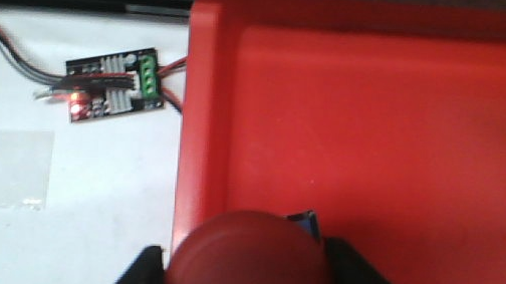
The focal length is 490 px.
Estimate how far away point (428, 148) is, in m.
0.260
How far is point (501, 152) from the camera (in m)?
0.260
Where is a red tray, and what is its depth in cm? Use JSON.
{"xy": [409, 122], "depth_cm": 26.2}
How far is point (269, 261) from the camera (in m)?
0.097
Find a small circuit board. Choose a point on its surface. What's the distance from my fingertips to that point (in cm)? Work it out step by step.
Where the fingertips would meet: at (252, 281), depth: about 11.7 cm
Small circuit board: at (112, 84), depth: about 26.0 cm
Forward = object depth - fingertip depth = 26.0 - 11.7 = 14.3 cm
Right of the fingertips: about -7.0 cm
Down from the fingertips: about -6.4 cm
Straight-line distance = sqrt(forward^2 + right^2 + down^2) = sqrt(14.3^2 + (-7.0)^2 + (-6.4)^2) = 17.2 cm
